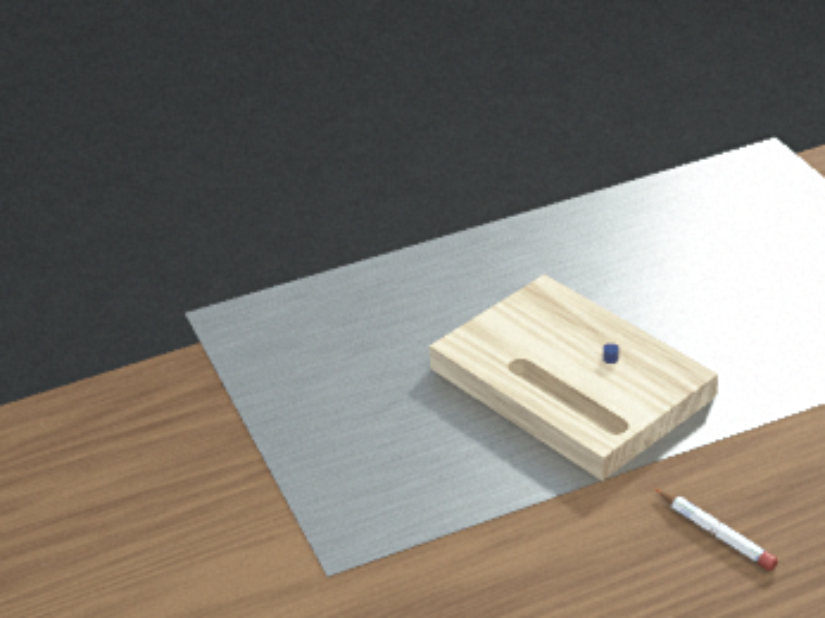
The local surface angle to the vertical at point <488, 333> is 90 deg.
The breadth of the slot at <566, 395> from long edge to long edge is 1.7 cm.
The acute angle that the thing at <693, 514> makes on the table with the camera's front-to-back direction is 40 deg.
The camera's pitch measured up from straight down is 52 deg.
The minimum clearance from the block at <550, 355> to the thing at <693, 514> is 3.1 cm.
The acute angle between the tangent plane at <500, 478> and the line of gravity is 90 deg.
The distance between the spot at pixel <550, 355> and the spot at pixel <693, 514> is 16.0 cm.
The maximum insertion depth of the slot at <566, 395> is 1.6 cm.
